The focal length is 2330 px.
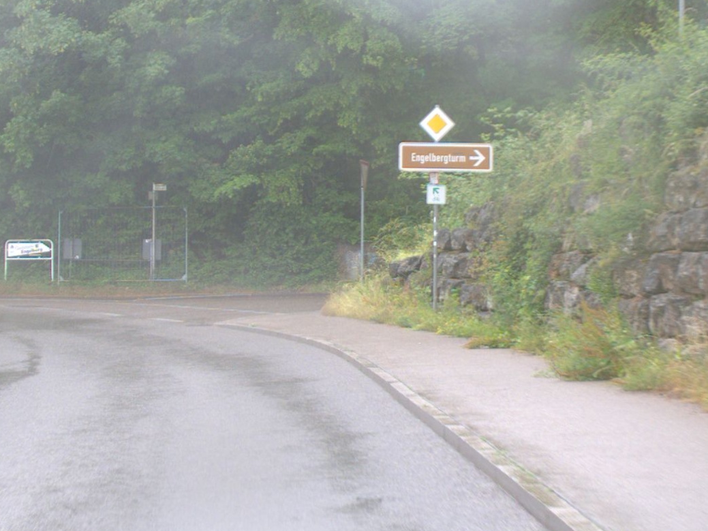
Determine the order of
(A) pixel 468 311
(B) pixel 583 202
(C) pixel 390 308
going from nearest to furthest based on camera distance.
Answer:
(B) pixel 583 202 < (A) pixel 468 311 < (C) pixel 390 308

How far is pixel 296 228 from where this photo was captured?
184ft

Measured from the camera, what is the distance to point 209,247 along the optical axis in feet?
187

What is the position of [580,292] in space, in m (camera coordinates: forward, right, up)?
(29.55, 2.86, -0.34)

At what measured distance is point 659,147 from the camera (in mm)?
27271

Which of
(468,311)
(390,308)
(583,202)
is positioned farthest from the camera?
(390,308)

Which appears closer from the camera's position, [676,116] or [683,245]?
[683,245]

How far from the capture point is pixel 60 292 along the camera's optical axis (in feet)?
188

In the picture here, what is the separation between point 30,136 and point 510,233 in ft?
75.7

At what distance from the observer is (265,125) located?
56.7 metres

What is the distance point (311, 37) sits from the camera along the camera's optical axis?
57965mm

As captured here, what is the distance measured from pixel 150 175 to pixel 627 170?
2960 centimetres

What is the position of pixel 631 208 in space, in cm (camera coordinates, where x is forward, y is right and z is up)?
(2588, 307, 63)

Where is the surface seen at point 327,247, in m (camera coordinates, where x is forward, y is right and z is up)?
(56.13, -0.63, 0.45)

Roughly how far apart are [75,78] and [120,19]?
229cm

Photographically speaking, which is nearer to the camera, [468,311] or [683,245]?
[683,245]

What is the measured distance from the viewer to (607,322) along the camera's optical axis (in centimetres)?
2568

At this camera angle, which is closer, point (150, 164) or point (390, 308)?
point (390, 308)

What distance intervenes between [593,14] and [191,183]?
10.5m

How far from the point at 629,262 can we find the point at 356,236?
1160 inches

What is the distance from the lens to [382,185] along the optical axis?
55.0m

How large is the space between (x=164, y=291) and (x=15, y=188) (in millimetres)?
5044

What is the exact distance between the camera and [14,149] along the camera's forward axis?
5671cm
